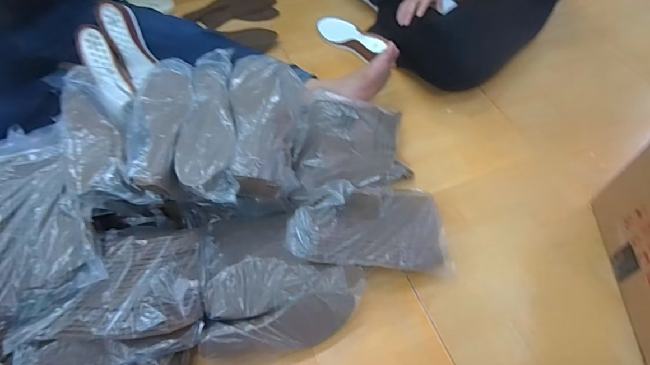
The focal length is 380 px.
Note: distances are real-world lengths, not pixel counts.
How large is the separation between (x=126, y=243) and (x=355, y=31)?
804 mm

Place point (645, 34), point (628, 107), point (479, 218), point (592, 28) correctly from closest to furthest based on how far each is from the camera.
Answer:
point (479, 218) → point (628, 107) → point (592, 28) → point (645, 34)

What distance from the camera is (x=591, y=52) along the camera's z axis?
101.3cm

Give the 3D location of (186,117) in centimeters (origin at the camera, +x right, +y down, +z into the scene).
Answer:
(-21.1, -10.0, 57.8)

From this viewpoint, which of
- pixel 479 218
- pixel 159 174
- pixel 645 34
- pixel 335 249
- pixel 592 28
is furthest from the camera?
pixel 645 34

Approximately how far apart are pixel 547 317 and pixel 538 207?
216 mm

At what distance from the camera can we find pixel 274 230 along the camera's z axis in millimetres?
652

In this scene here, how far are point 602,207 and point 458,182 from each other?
0.854 ft

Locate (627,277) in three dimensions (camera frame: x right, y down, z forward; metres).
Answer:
(0.503, 0.158, 0.629)

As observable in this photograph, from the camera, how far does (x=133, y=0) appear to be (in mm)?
1162

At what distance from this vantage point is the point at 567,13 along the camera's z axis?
100.1cm

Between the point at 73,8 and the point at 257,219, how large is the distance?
0.774 m

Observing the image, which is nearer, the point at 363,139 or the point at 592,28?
the point at 363,139

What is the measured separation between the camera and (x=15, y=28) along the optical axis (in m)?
0.794

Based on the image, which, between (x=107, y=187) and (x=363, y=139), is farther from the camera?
(x=363, y=139)

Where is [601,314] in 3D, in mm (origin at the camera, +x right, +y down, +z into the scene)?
(462, 220, 631)

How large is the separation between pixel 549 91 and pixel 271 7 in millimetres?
823

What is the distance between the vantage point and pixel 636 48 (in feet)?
3.439

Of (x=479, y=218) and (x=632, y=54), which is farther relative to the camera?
(x=632, y=54)

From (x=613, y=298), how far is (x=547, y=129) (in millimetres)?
389

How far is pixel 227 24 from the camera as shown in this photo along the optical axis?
3.641 feet

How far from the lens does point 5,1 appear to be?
767 millimetres

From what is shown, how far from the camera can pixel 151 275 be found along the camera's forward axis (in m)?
0.530
